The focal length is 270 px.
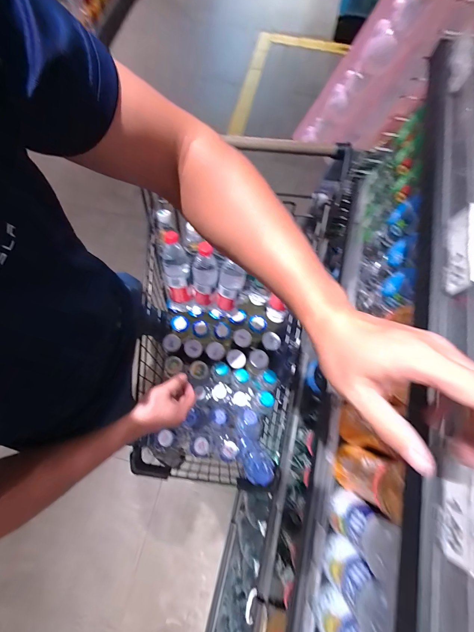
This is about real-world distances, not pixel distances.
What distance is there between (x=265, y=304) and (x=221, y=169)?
560mm

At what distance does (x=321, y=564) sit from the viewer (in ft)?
1.438

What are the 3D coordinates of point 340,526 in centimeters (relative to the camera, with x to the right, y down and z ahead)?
(15.0, 31.2, 42.2)

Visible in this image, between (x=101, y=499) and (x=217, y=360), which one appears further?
(x=101, y=499)

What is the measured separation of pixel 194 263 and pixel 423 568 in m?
0.642

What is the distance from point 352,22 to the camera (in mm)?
1686

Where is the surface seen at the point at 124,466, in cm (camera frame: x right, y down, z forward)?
(-48.3, 63.1, 111.8)

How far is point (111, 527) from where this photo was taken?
106.7 cm

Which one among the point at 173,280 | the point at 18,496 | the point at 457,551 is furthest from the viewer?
the point at 173,280

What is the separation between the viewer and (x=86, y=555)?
103.9 centimetres

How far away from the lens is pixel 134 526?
1075 mm

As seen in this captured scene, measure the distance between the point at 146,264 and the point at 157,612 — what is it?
126.2cm

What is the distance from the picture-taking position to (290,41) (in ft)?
6.080

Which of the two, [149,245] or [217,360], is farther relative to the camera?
[217,360]

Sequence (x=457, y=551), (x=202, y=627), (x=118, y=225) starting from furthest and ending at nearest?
1. (x=118, y=225)
2. (x=202, y=627)
3. (x=457, y=551)

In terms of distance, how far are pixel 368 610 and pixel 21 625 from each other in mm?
1402

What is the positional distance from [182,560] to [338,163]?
1404mm

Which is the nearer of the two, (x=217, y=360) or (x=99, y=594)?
(x=217, y=360)

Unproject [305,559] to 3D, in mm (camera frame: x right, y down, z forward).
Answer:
(113, 421, 487)

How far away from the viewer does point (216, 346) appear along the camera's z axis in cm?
75.6

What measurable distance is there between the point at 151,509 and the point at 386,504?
42.00 inches

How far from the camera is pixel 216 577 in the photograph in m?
0.988

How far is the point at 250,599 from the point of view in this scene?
68.6 cm
